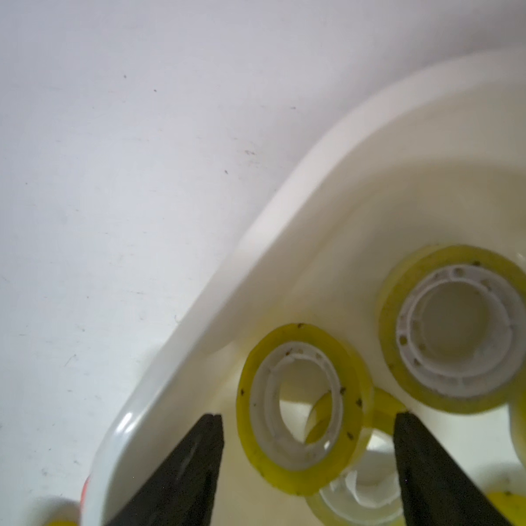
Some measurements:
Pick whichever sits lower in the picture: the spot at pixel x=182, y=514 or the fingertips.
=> the spot at pixel x=182, y=514
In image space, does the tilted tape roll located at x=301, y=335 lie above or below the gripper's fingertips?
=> above
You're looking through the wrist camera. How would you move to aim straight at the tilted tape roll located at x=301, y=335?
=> 0 cm left; 2 cm up
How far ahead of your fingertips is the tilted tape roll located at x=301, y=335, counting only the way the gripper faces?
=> 2 cm
